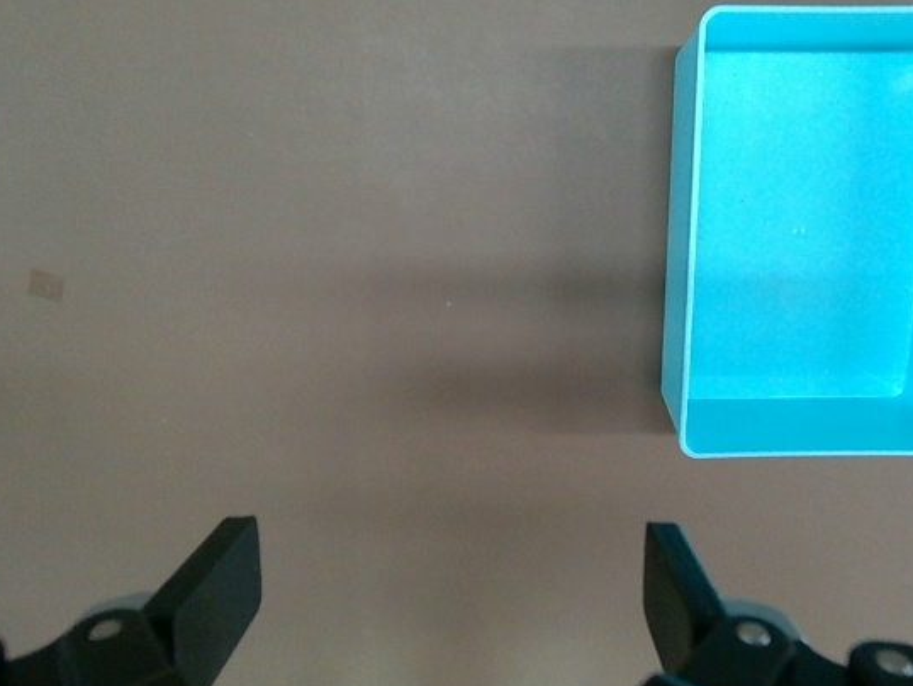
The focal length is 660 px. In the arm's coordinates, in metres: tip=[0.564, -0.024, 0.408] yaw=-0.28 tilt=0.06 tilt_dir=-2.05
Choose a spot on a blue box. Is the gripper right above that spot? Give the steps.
Blue box: pixel (684, 230)
Where the gripper would land: (489, 286)
Gap right in the picture: about 0.148 m
Gap up in the picture: about 0.051 m
Picture right, in the arm's axes = (cos(yaw), sin(yaw)) = (cos(-0.28), sin(-0.28)) = (0.961, -0.276)
Picture up, in the arm's axes = (-sin(yaw), cos(yaw)) = (0.276, 0.961)
Move = gap right * picture right + gap up * picture up = 0.148 * (0.961, -0.276) + 0.051 * (0.276, 0.961) = (0.156, 0.008) m
New position = tip + move = (0.564, -0.024) + (0.156, 0.008) = (0.720, -0.016) m
Length of the move = sqrt(0.156^2 + 0.008^2) = 0.156 m
Lined up (within 0.02 m)? 0.156 >= 0.02, so no
